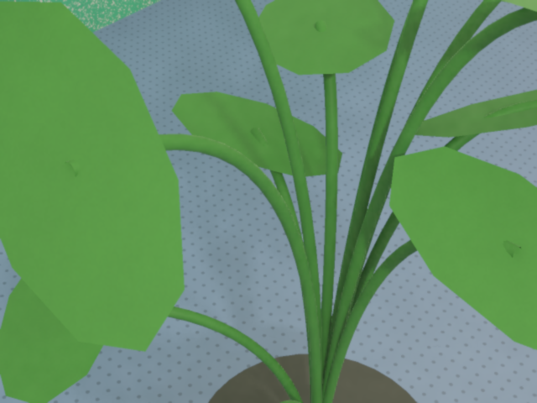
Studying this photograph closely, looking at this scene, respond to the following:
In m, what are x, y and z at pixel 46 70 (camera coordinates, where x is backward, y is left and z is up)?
(-0.188, 0.048, 0.028)

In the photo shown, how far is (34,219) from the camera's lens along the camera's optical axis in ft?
0.62

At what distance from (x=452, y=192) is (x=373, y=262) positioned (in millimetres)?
64

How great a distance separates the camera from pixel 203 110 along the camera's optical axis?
0.36m

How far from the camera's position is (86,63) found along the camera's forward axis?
0.18m

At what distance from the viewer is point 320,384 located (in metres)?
0.33

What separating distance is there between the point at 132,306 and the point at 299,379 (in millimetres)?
219

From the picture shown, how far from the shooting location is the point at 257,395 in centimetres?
38.1

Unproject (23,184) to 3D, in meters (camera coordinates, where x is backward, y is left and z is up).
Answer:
(-0.189, 0.053, 0.004)

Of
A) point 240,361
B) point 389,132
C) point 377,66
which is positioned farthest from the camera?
point 377,66

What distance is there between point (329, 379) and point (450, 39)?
0.57m

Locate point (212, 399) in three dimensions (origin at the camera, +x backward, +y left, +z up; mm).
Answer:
(-378, 24, -86)

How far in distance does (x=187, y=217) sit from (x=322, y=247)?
9.8cm

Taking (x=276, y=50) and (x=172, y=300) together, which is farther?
(x=276, y=50)

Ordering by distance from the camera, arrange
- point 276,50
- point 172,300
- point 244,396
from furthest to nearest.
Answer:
1. point 244,396
2. point 276,50
3. point 172,300

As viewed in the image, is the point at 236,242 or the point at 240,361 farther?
the point at 236,242

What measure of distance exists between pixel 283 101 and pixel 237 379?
17.5 cm

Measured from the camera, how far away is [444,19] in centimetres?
86.2

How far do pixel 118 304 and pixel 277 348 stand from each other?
35.0 cm

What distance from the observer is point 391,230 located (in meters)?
0.29

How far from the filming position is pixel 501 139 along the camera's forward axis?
70.2cm

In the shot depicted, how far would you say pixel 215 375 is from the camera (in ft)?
1.66

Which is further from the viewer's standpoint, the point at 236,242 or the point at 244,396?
the point at 236,242
